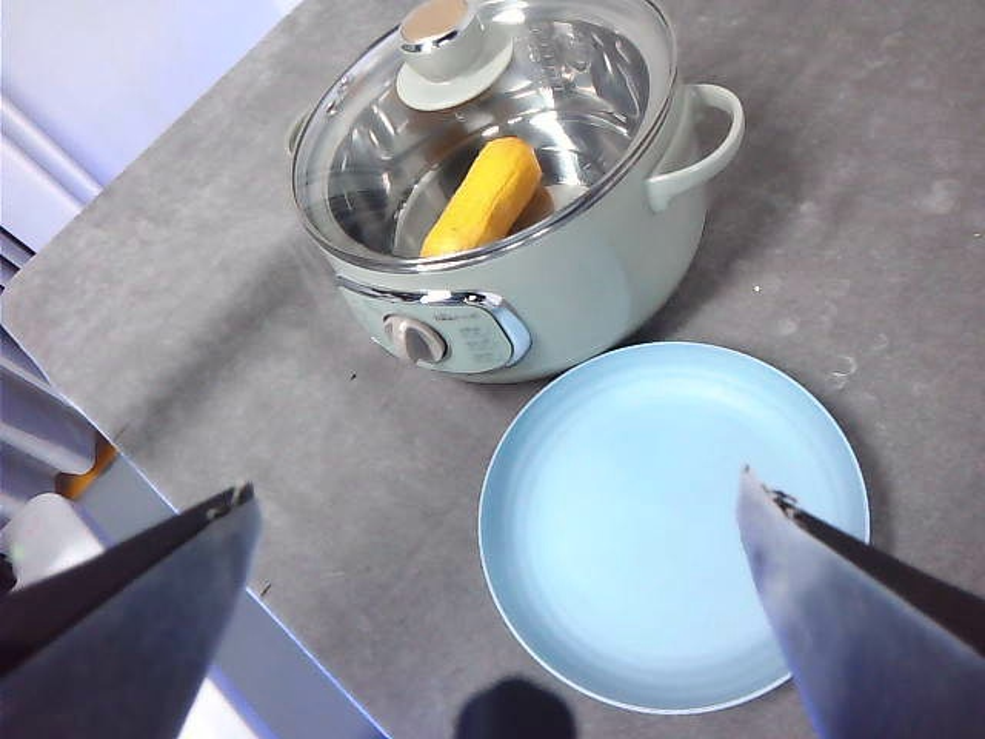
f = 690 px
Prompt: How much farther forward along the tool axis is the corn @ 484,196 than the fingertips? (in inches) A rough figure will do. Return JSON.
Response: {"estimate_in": 13}

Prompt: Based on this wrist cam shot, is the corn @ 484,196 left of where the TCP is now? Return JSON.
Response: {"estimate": true}

